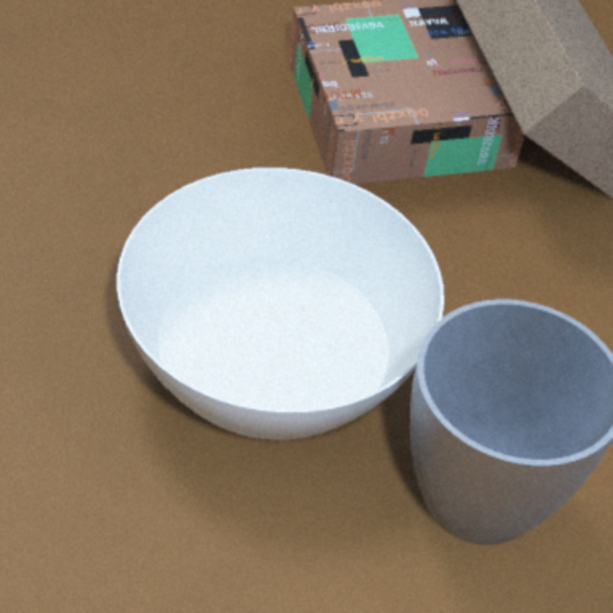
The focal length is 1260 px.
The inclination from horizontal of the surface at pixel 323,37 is 0 degrees.
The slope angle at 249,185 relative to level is 76 degrees.
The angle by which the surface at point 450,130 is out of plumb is 1 degree.
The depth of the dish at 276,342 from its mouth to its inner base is 4 centimetres.
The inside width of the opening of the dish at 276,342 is 13 centimetres.
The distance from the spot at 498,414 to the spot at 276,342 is 10 centimetres.
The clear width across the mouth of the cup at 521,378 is 7 centimetres.
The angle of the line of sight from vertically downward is 41 degrees.
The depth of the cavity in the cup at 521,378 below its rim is 7 centimetres.
